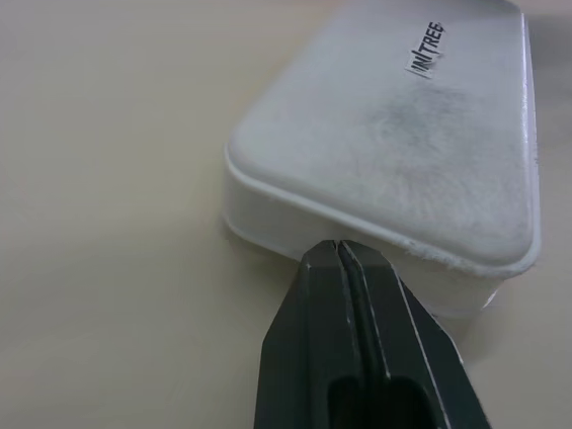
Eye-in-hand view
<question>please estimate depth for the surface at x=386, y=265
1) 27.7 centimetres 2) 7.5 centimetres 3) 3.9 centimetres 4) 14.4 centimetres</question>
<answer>2) 7.5 centimetres</answer>
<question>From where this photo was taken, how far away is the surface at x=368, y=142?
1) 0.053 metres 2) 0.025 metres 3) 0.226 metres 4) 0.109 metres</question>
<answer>4) 0.109 metres</answer>
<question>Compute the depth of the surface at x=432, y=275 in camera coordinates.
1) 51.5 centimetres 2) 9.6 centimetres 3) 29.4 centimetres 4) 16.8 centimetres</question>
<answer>2) 9.6 centimetres</answer>
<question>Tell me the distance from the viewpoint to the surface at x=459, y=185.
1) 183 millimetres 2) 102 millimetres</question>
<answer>2) 102 millimetres</answer>
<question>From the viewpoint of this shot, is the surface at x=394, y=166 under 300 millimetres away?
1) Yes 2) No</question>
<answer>1) Yes</answer>
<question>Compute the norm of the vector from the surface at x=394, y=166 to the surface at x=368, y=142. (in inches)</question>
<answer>0.4 inches</answer>
